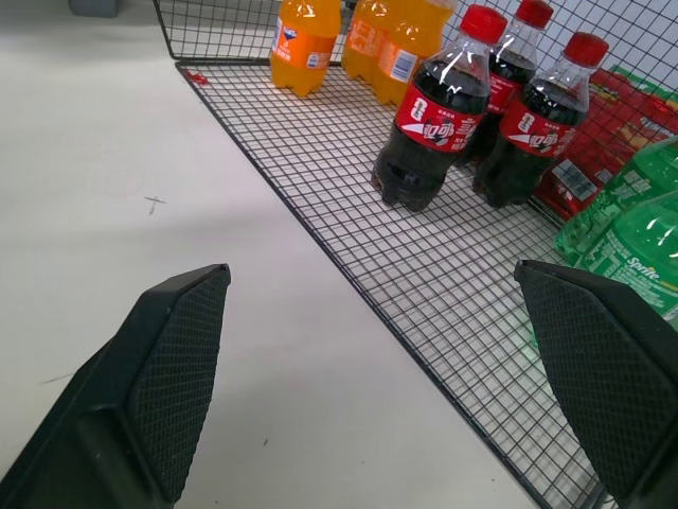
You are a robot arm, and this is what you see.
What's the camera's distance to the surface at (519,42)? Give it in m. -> ~0.382 meters.
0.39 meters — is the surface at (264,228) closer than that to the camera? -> Yes.
